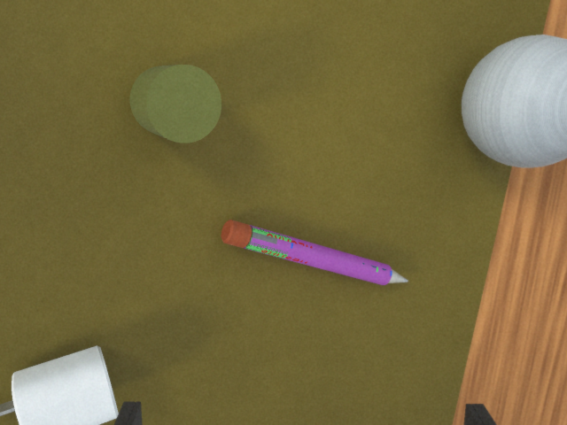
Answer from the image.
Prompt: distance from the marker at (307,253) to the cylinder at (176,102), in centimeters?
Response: about 10.7 centimeters

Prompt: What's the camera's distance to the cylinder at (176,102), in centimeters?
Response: about 21.3 centimeters

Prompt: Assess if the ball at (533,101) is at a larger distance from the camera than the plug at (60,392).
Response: yes

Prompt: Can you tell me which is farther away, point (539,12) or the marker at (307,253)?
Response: point (539,12)

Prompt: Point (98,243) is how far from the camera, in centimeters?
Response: about 24.6 centimeters

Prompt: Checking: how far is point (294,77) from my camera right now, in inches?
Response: about 10.6 inches

